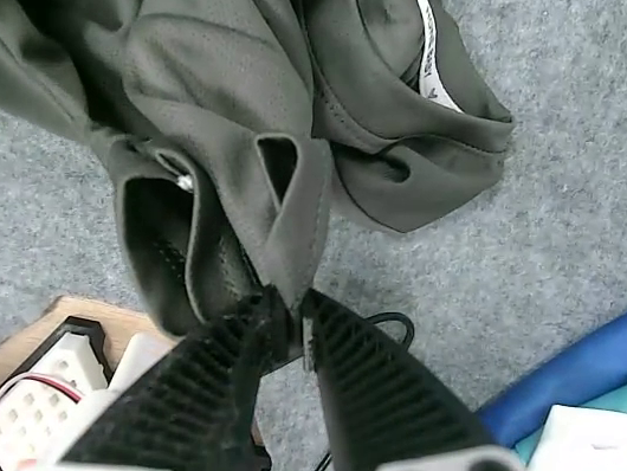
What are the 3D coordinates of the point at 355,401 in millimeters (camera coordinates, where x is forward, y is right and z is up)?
(98, 8, -30)

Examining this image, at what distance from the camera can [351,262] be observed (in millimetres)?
234

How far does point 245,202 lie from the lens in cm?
14.1

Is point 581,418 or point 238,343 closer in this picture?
point 238,343

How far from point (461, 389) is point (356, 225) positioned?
97 millimetres

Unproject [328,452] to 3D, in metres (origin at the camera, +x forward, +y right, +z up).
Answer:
(0.256, 0.007, -0.102)

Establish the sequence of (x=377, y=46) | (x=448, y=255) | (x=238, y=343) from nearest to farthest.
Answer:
(x=238, y=343) → (x=377, y=46) → (x=448, y=255)

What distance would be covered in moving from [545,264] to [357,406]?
0.17 meters

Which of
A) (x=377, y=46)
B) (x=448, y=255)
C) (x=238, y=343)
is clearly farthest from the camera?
(x=448, y=255)

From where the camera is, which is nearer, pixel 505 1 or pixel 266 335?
pixel 266 335

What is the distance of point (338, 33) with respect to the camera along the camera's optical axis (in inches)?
7.46

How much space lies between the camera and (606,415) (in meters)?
0.21

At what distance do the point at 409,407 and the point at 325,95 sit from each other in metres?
0.13

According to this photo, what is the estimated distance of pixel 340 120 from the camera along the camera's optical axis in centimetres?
19.7

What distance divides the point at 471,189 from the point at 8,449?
0.22 metres

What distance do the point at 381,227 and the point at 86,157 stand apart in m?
0.12

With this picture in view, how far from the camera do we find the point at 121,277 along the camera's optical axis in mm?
231

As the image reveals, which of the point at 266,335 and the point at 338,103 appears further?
the point at 338,103

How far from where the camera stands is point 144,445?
0.09 m

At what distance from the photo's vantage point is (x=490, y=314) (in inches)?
9.65

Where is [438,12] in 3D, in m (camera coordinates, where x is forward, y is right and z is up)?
(0.194, 0.045, 0.081)

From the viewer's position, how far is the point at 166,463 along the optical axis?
0.270 ft

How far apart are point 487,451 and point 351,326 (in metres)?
0.05
